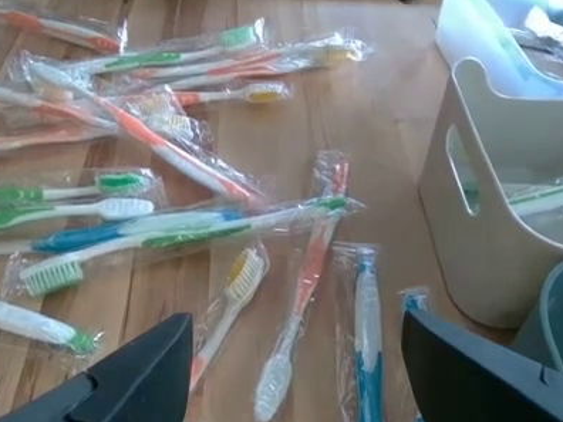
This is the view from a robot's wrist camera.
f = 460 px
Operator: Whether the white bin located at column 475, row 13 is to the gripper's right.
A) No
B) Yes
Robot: B
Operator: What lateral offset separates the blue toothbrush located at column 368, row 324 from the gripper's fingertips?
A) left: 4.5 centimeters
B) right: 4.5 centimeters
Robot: B
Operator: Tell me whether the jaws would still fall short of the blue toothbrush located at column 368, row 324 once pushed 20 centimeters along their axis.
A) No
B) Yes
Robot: A
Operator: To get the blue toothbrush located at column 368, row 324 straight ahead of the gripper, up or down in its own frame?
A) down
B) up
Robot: A
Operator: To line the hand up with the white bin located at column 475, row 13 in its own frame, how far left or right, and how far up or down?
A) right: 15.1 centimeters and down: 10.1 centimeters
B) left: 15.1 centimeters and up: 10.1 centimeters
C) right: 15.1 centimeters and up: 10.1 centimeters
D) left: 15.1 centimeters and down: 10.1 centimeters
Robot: C
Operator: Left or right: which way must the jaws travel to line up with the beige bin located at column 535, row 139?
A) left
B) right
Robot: B
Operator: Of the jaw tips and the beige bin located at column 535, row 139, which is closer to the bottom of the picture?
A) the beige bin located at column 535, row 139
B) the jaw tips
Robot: B
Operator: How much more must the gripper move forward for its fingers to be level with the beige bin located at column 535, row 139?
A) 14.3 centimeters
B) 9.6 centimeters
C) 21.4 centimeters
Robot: C
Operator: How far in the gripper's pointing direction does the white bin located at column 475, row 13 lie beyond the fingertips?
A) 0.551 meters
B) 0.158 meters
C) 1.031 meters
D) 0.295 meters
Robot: D
